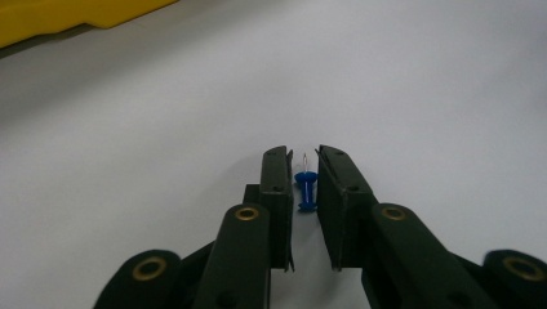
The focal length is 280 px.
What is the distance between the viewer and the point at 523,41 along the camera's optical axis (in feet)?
0.509

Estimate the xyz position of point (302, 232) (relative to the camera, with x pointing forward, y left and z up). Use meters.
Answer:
(0.099, -0.010, -0.028)

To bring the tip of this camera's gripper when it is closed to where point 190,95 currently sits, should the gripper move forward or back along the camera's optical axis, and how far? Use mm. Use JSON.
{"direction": "forward", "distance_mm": 23}

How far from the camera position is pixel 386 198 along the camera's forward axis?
109 millimetres

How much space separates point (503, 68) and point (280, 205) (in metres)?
0.150

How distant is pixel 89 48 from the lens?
0.507 feet

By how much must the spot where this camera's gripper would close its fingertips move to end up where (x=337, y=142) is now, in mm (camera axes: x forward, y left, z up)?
(9, -18, 13)

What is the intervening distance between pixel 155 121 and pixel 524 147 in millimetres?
164

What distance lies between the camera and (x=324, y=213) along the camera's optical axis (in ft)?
0.281

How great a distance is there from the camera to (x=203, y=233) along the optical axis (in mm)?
102

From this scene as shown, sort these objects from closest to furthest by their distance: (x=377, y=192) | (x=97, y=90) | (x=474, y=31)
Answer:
(x=377, y=192) < (x=97, y=90) < (x=474, y=31)

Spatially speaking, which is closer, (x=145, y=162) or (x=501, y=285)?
(x=501, y=285)

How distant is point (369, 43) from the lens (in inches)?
6.15

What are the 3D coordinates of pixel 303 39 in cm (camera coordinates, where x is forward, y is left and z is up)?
(15.8, -1.7, 6.6)

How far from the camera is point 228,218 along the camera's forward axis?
0.216ft

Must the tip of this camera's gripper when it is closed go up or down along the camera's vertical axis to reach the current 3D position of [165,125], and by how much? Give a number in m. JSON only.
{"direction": "up", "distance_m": 0.021}

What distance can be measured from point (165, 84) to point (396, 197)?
0.119m

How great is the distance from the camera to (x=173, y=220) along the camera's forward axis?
105 mm

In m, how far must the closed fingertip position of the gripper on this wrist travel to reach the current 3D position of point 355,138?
0.032

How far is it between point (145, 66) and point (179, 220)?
89mm

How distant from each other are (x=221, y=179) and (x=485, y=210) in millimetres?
103

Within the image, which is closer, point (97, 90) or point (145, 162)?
point (145, 162)

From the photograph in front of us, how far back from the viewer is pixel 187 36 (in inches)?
6.29

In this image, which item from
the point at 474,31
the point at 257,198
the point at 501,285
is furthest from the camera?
the point at 474,31

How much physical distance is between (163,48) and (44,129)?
0.230 feet

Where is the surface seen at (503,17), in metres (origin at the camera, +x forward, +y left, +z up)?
(0.167, -0.138, 0.083)

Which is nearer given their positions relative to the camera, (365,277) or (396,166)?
(365,277)
